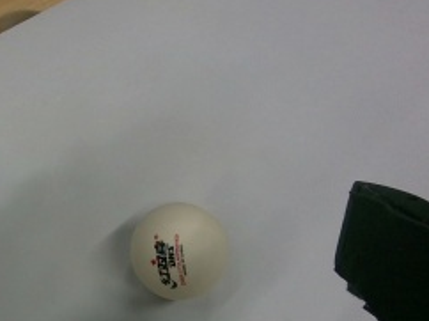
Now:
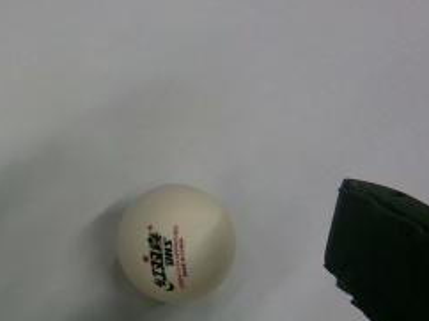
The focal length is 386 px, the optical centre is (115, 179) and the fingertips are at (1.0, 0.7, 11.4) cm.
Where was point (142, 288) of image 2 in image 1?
[151, 287]
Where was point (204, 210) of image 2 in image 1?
[201, 222]
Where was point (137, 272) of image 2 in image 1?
[147, 273]
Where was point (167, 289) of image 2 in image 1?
[171, 287]
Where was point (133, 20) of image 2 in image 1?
[144, 62]
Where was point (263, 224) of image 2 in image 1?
[257, 234]
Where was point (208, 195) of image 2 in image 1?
[205, 210]
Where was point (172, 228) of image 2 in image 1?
[174, 236]
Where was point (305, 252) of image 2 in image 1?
[296, 255]
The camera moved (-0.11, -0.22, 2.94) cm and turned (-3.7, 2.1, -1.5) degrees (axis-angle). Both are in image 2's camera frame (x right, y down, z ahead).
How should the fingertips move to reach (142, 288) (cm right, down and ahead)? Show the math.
Same point in image 1: (151, 287)
Lens distortion: small
Without the rotation = (151, 287) rotated by (3.7, -2.1, 1.5) degrees = (134, 261)
Shift in y = 261 - 288 = -27 px
Pixels from centre = 261 - 179 = 82 px
Depth = (focal length * move down - pixels from centre * move ahead) / shift = (386 * (-0.22) - 82 * 2.94) / (-27) = (-84.92 - 241.08) / (-27) = -326 / (-27) = 12.1 cm
Right of the camera = (x - centre x) * depth / focal length = (142 - 115) * 12.1 / 386 = 0.8 cm
Down from the camera = (y - centre y) * depth / focal length = (288 - 179) * 12.1 / 386 = 3.4 cm
From the fingertips = (right, down, depth) - fingertips = (0.8, 3.4, 12.1) - (1.0, 0.7, 11.4) = (-0.2, 2.7, 0.7) cm
Between the fingers? no
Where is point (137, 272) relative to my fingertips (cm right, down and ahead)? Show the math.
Same point in image 1: (147, 273)
Lens distortion: small
Without the rotation = (147, 273) rotated by (3.7, -2.1, 1.5) degrees = (130, 247)
Shift in y = 247 - 272 = -25 px
Pixels from centre = 247 - 179 = 68 px
Depth = (focal length * move down - pixels from centre * move ahead) / shift = (386 * (-0.22) - 68 * 2.94) / (-25) = (-84.92 - 199.92) / (-25) = -284.84 / (-25) = 11.4 cm
Right of the camera = (x - centre x) * depth / focal length = (137 - 115) * 11.4 / 386 = 0.6 cm
Down from the camera = (y - centre y) * depth / focal length = (272 - 179) * 11.4 / 386 = 2.7 cm
From the fingertips = (right, down, depth) - fingertips = (0.6, 2.7, 11.4) - (1.0, 0.7, 11.4) = (-0.4, 2.0, 0.0) cm
Between the fingers? no
